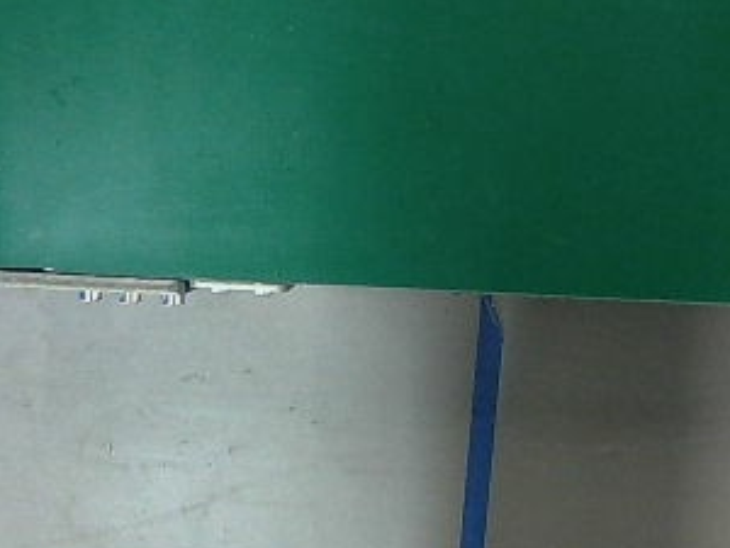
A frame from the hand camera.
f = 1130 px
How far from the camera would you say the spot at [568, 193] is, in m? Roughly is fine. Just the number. 0.38
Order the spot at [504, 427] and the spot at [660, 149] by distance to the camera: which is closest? spot at [660, 149]
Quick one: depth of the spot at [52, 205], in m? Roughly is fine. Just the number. 0.38
